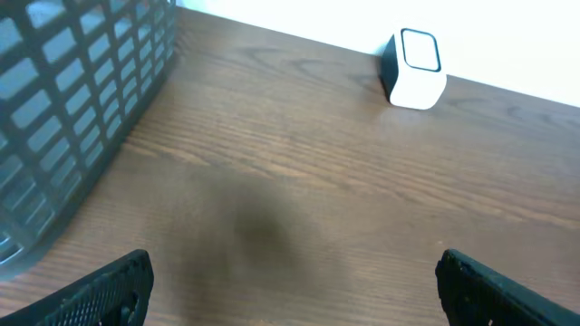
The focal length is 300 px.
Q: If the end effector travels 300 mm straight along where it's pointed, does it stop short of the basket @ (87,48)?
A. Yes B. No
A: B.
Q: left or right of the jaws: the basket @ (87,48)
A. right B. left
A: B.
